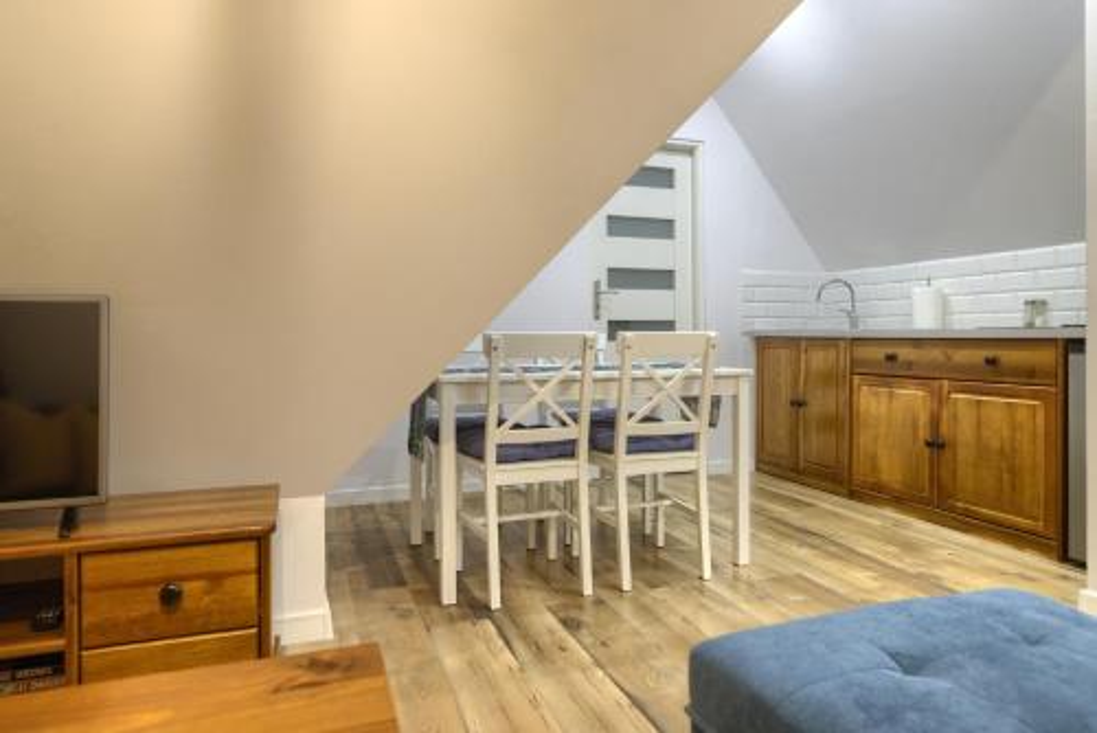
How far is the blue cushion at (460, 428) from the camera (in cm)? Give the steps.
Endpoints: (423, 430), (483, 427)
True span ≈ 23.7 cm
Span in pixels = sqrt((483 - 423)^2 + (430 - 427)^2) = 60 px
Focal length ≈ 730 px
Depth = focal length * true span / span in pixels = 730 * 23.7 / 60 = 288.4 cm
